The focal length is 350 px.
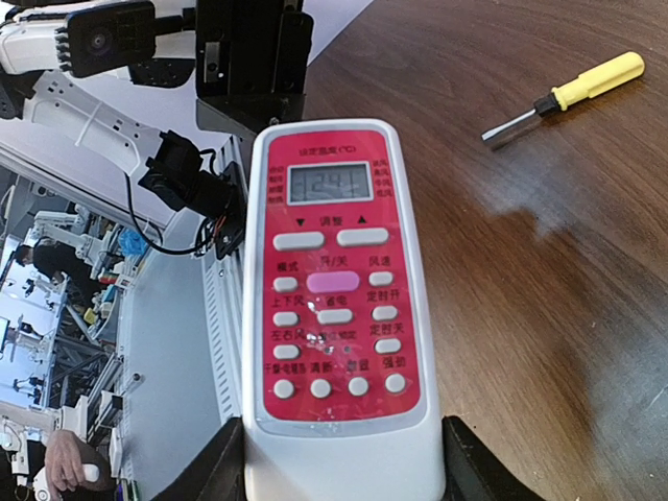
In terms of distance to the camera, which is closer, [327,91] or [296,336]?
[296,336]

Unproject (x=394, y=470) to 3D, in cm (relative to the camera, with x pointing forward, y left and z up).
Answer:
(7.6, -1.4, -5.5)

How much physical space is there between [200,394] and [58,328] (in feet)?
11.369

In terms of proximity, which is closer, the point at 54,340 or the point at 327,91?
the point at 327,91

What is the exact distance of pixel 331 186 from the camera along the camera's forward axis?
0.111 metres

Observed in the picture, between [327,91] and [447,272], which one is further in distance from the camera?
[327,91]

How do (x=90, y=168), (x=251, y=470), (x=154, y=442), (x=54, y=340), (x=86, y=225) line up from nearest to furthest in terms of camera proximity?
(x=251, y=470) < (x=154, y=442) < (x=90, y=168) < (x=86, y=225) < (x=54, y=340)

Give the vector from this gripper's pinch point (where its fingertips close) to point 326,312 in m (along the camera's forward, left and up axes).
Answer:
(0.002, 0.005, 0.037)

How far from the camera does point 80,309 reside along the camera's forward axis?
9.457 feet

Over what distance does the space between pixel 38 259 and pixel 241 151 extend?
3.163 m

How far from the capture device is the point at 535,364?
176 millimetres

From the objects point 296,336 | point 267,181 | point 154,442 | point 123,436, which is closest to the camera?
point 296,336

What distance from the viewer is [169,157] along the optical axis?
42.2cm

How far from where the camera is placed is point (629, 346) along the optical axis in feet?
0.463

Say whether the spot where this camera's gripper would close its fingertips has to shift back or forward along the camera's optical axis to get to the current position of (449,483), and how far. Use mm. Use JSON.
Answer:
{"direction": "back", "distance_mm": 32}

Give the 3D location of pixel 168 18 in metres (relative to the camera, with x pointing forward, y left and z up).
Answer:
(0.153, 0.095, 0.129)

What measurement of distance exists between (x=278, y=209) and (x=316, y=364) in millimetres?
49

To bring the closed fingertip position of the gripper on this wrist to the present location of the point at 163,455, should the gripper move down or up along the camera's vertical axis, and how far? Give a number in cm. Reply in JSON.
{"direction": "down", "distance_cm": 24.8}

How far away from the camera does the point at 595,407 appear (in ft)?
0.467

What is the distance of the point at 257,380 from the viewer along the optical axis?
0.284 feet

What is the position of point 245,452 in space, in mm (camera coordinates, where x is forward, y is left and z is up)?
(72, 22, -48)

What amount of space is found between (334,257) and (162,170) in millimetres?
395

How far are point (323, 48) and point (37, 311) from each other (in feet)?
12.605

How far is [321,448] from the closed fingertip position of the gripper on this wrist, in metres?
0.015

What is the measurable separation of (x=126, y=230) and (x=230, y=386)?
2.177ft

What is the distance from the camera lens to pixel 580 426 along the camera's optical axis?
14.4cm

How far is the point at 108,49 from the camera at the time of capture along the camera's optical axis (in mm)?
131
